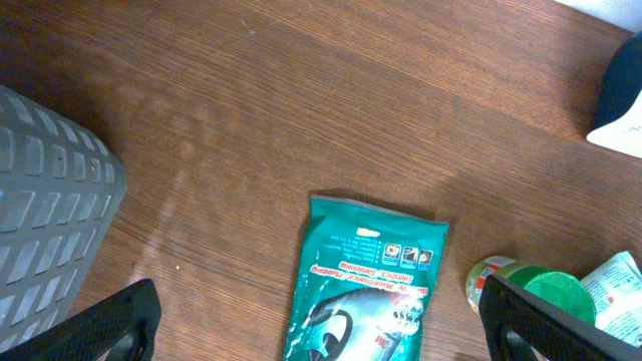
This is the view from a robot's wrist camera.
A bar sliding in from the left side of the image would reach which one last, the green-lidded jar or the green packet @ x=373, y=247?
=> The green-lidded jar.
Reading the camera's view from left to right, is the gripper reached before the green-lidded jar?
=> Yes.
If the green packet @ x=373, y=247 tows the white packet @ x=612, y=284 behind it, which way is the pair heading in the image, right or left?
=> Left.
